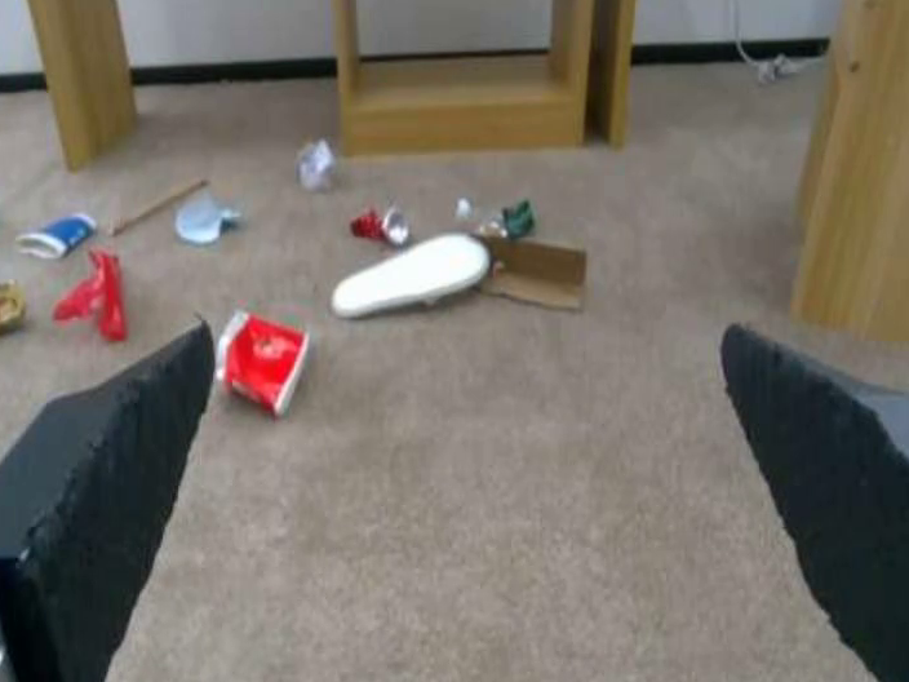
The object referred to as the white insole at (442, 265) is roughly 10 in long.
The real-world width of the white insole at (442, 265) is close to 3 in.
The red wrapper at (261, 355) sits 33 in from the camera.
